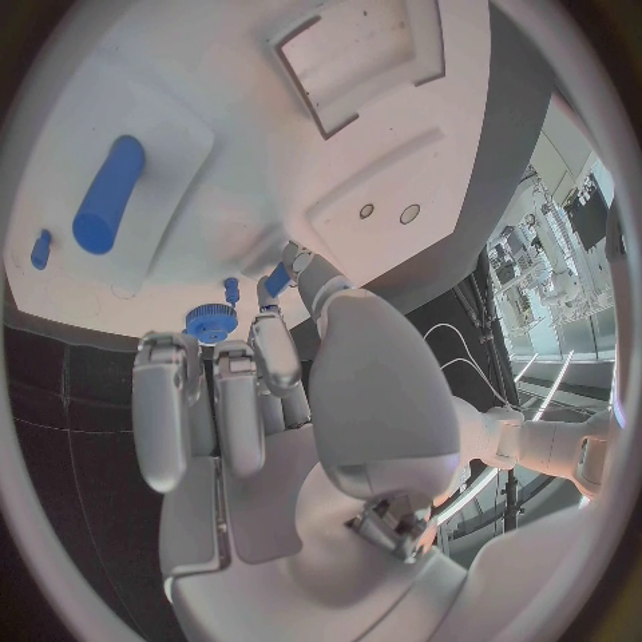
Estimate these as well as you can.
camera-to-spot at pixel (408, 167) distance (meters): 0.10
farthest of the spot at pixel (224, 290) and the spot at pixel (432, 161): spot at pixel (224, 290)
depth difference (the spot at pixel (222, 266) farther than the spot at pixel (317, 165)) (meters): 0.04
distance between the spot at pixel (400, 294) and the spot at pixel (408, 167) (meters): 0.30
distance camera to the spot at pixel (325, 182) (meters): 0.11
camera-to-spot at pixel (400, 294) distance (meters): 0.37
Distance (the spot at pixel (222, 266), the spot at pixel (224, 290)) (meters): 0.03
